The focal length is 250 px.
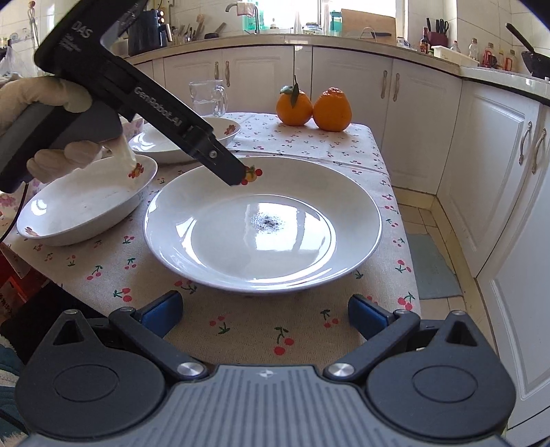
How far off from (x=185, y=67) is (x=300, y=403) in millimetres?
1518

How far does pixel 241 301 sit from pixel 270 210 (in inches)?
3.92

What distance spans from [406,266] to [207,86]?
0.527m

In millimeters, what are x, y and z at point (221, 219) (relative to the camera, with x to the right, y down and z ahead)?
(-40, -15, 222)

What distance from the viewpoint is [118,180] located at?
288 mm

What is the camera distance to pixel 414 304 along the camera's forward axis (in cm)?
15.2

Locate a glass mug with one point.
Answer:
[206,98]

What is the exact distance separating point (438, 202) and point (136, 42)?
78.00 inches

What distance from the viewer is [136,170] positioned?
0.284 meters

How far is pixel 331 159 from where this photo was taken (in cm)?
36.0

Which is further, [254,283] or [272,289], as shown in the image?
[254,283]

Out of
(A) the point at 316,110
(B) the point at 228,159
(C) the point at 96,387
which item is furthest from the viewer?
(A) the point at 316,110

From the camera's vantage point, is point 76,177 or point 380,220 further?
point 76,177

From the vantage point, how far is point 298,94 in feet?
1.498

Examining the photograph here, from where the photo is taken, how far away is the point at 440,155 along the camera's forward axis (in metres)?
1.060

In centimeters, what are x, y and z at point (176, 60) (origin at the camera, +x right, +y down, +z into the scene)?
(-50.1, -97.5, 111.1)

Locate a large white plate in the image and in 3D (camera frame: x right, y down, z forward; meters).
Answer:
(264, 234), at (-0.001, -0.002, 0.207)

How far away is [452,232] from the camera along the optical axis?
0.952 meters

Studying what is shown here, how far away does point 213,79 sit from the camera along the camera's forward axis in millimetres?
1154
